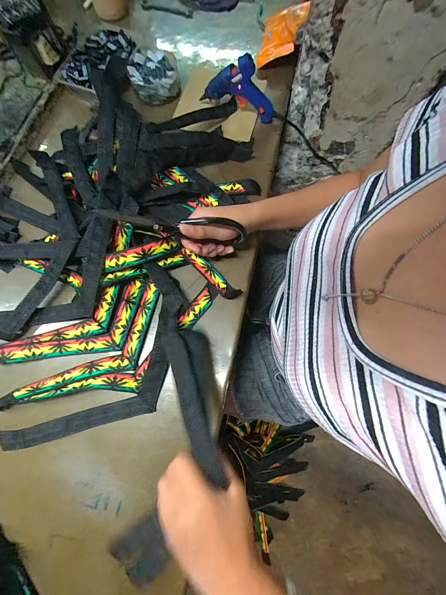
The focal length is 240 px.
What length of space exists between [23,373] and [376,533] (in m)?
1.276

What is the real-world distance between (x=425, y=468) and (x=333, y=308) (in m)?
0.121

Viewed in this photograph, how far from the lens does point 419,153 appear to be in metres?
0.193

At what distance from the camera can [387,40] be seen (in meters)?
0.326

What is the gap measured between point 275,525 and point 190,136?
4.018 ft

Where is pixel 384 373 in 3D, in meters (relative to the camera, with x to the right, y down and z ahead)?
(0.114, 0.054, 0.170)

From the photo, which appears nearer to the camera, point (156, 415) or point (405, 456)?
point (405, 456)

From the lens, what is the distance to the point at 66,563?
0.987 ft

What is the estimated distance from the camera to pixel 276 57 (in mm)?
477

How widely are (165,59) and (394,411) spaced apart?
677 millimetres

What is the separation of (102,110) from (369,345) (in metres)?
0.556

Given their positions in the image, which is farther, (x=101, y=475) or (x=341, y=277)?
(x=101, y=475)

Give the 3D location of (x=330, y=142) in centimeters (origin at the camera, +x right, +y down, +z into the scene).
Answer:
(21.1, -30.5, 47.7)

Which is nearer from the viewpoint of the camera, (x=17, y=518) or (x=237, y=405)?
(x=17, y=518)

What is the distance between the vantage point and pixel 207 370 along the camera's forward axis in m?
0.355

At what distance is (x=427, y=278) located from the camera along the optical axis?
0.518ft

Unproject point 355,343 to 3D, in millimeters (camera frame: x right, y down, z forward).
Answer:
(105, 37, 192)

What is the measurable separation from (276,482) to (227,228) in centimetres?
100.0

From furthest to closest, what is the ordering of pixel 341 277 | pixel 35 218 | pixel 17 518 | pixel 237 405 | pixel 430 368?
pixel 237 405, pixel 35 218, pixel 17 518, pixel 341 277, pixel 430 368

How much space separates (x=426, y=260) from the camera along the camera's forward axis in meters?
0.161

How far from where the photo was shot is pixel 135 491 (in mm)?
317

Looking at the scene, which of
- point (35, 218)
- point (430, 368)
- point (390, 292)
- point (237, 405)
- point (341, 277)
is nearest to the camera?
point (430, 368)

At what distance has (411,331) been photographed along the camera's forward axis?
16.0cm
